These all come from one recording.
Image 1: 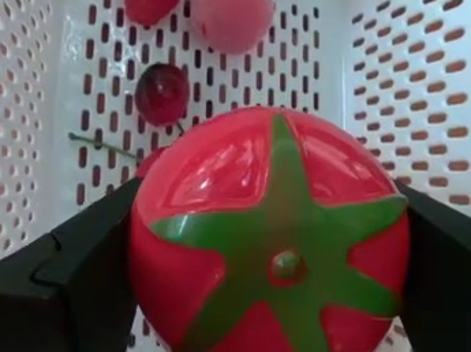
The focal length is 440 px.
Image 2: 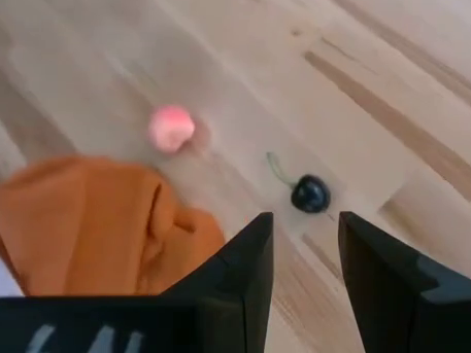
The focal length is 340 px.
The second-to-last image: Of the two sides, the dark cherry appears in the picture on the left.
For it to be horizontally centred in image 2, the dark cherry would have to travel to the left.
